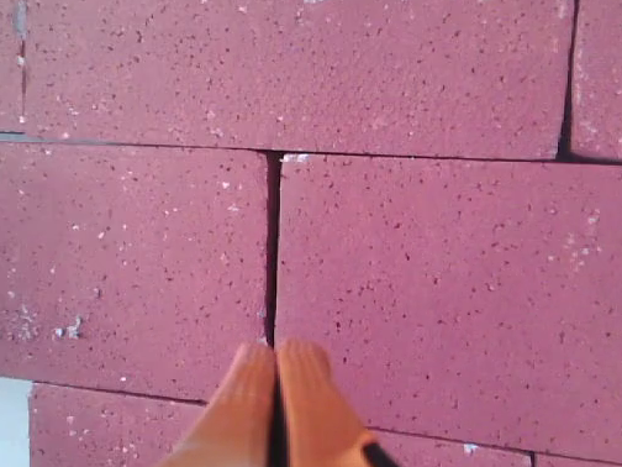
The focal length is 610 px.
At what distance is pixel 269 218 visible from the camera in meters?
0.271

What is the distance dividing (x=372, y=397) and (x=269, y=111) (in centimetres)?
13.3

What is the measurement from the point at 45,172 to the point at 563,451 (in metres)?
0.262

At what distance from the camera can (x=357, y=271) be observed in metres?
0.265

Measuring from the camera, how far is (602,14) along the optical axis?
0.236m

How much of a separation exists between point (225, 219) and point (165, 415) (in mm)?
100

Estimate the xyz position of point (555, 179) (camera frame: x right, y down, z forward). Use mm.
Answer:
(96, -21, 246)

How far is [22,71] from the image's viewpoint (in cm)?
28.4

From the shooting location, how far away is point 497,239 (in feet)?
0.829

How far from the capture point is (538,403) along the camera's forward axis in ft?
0.848

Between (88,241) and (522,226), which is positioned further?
(88,241)

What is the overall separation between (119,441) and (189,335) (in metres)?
0.067

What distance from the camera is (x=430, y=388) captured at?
26.6 centimetres

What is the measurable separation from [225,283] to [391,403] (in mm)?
91

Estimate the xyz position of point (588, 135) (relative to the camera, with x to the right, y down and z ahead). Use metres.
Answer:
(0.107, -0.038, 0.242)

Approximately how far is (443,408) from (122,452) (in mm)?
156

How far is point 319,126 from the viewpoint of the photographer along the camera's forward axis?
0.261 m

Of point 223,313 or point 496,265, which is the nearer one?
point 496,265

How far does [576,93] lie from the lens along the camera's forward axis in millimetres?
241

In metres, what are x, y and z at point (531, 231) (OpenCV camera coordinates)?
(0.088, -0.001, 0.250)

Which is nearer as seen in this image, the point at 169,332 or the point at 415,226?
the point at 415,226
